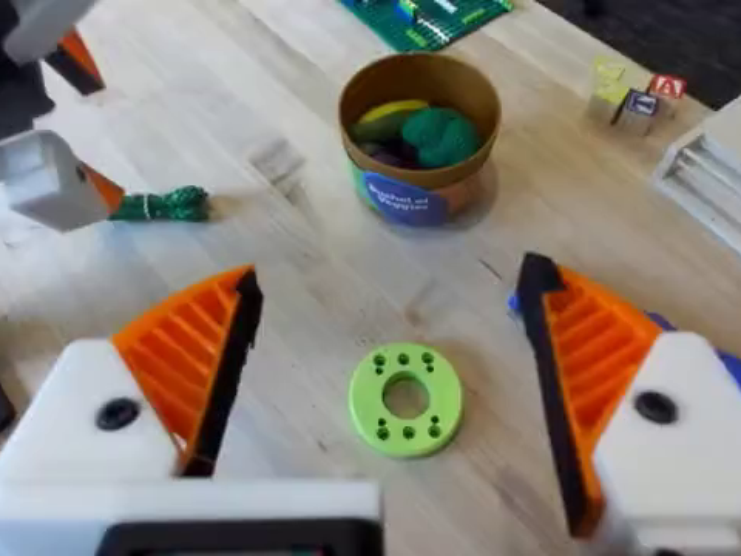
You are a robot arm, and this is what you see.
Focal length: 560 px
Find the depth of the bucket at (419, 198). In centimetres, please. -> 47.8 cm
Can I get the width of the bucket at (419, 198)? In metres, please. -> 0.135 m
